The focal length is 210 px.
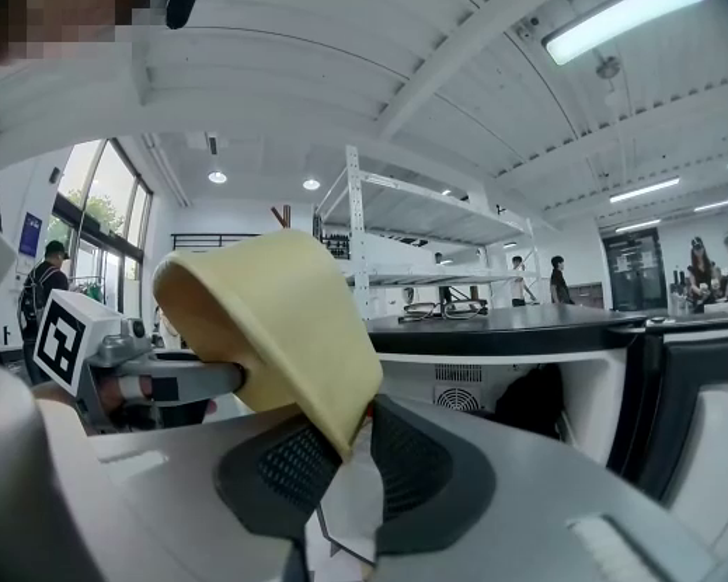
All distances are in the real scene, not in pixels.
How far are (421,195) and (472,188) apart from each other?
6.129ft

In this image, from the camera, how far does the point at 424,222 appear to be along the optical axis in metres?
1.506

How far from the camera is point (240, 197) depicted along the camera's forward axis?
19.049 feet

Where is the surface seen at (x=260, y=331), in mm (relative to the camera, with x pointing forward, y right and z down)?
(67, -35, 14)

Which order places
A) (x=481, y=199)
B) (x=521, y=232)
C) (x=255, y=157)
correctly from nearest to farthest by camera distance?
(x=521, y=232), (x=481, y=199), (x=255, y=157)

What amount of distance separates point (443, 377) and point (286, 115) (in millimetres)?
1911

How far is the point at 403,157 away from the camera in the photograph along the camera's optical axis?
72.84 inches

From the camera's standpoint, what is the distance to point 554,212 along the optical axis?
3440 millimetres

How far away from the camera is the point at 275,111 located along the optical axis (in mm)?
1248

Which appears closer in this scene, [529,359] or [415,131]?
[529,359]

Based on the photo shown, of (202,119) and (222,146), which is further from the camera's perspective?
(222,146)

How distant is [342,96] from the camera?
133.6cm

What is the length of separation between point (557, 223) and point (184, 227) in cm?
1001.0

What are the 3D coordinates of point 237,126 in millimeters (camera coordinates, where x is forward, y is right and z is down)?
(1201, -938, -1219)

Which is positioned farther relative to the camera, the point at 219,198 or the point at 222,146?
the point at 219,198

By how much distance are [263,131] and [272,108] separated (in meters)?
0.190

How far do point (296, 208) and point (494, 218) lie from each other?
597.2 cm

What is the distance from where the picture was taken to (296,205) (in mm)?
6145

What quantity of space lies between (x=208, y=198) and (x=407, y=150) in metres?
6.661

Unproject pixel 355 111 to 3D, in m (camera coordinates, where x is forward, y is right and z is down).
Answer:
(1.513, -0.075, -1.559)

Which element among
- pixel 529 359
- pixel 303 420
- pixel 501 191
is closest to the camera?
pixel 303 420

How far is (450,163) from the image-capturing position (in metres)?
2.109

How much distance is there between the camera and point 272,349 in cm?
6.8
